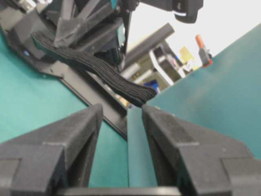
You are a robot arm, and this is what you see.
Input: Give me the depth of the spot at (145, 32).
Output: Roughly 281.9 centimetres from the viewpoint.
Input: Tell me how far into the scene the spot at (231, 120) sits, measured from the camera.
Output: Approximately 59.6 centimetres.
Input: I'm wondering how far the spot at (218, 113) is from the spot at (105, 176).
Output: My estimate is 31.0 centimetres.
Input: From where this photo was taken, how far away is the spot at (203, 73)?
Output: 79.4 centimetres.
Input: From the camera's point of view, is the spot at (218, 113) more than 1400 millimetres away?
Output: No
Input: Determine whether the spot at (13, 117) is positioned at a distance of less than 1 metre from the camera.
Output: Yes
